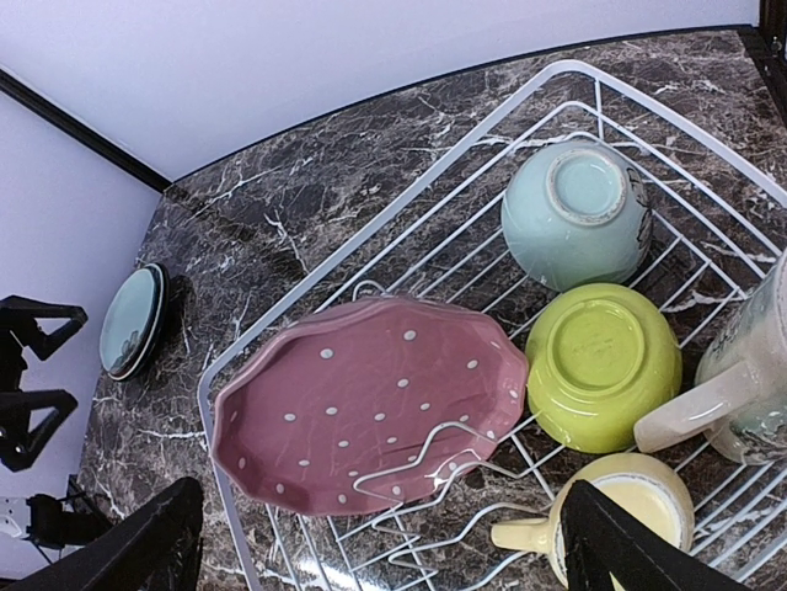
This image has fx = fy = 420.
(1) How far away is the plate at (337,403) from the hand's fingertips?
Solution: 14.2 cm
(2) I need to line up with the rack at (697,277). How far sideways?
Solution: 23.7 cm to the right
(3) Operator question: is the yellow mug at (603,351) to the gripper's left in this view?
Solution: No
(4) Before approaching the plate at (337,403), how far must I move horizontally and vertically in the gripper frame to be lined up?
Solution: 2.6 cm to the left, 6.7 cm down
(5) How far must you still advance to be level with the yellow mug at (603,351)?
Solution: 12.0 cm
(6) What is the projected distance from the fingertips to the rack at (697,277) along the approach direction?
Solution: 17.7 cm
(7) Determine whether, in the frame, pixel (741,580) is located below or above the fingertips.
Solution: Below
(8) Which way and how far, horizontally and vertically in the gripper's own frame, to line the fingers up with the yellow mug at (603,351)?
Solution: 12.5 cm to the right, 3.4 cm down
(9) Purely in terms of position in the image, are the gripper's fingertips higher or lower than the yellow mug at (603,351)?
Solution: Lower
